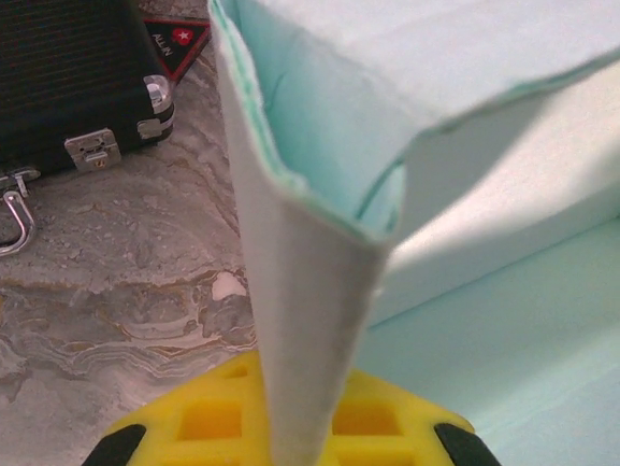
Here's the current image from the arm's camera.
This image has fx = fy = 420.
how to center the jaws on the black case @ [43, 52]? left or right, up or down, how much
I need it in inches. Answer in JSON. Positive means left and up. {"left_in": 5.2, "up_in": 2.3}
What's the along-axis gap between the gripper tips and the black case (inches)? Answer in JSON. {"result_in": 6.8}
